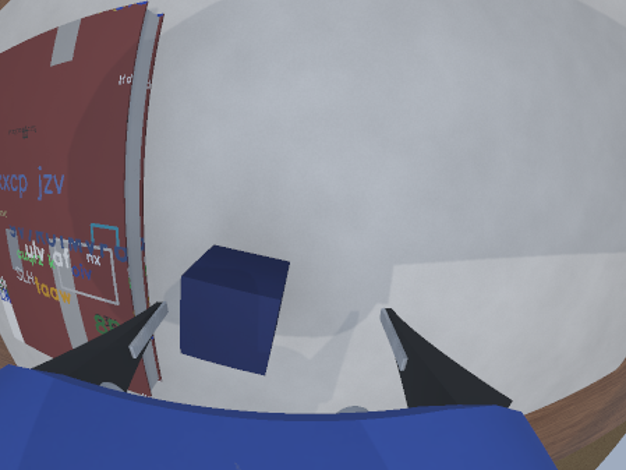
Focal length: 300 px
The book near <71, 180> and the block near <232, 307>: distance?
A. 0.09 m
B. 0.16 m
C. 0.05 m
D. 0.29 m
A. 0.09 m

Please report how much more distance separates the camera from the surface at <145, 380> than from the block near <232, 307>.
A. 0.03 m
B. 0.02 m
A. 0.03 m

What's the camera depth reading for the book near <71, 180>?
A. 0.02 m
B. 0.09 m
C. 0.04 m
D. 0.20 m
B. 0.09 m

Judging from the image, how far is the surface at <445, 251> from the surface at <432, 140>?
0.05 m.

What is the distance between the camera and the surface at <476, 356>?
A. 0.06 m
B. 0.13 m
C. 0.09 m
B. 0.13 m

Roughly how far is the surface at <374, 336> from the surface at <583, 98> in the actual scene?
A. 0.29 m
B. 0.16 m
B. 0.16 m

